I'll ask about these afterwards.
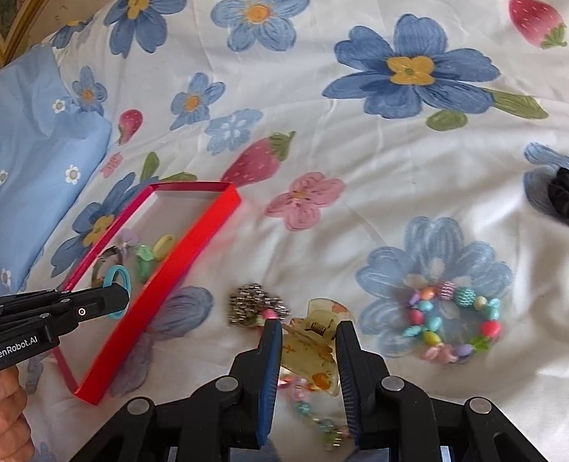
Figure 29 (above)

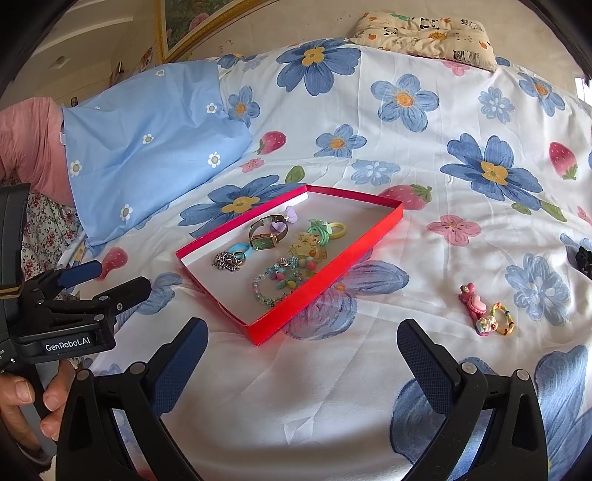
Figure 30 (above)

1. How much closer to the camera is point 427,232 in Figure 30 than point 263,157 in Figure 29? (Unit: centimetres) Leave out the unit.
11.0
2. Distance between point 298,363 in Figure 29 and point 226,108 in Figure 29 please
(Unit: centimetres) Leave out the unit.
51.6
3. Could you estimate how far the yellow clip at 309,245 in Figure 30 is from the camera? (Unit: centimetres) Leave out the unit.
26.9
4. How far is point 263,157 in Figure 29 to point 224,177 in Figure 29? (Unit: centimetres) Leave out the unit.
6.8
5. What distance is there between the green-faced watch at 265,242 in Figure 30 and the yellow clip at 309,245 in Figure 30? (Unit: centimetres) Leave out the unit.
7.6
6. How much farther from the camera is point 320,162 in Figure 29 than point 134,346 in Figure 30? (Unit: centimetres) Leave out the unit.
16.0
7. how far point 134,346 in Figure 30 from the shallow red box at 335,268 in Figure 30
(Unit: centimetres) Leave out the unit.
22.2
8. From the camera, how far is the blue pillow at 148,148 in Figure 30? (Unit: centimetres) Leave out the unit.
59.9
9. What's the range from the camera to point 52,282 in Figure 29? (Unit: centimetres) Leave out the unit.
42.3
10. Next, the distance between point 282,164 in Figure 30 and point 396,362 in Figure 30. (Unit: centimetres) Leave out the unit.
57.6
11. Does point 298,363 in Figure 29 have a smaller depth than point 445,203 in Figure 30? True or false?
True
